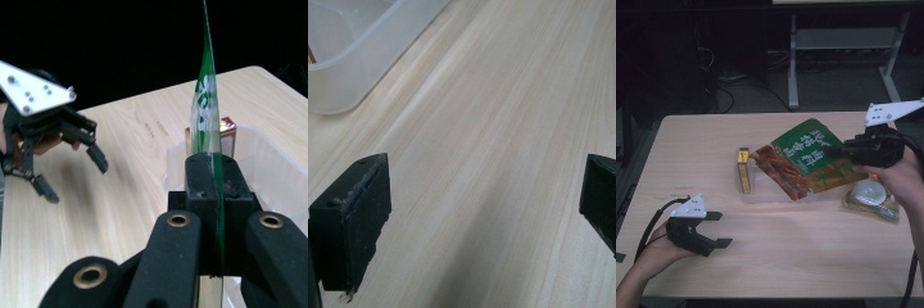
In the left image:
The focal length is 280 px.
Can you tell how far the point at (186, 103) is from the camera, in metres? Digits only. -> 0.604
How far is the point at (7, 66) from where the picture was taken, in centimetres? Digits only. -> 31.6
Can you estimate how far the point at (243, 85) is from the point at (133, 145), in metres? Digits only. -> 0.309
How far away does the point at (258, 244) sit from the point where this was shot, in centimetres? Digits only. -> 6.1
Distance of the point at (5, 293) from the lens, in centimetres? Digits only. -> 35.0
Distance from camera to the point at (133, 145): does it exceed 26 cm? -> Yes.
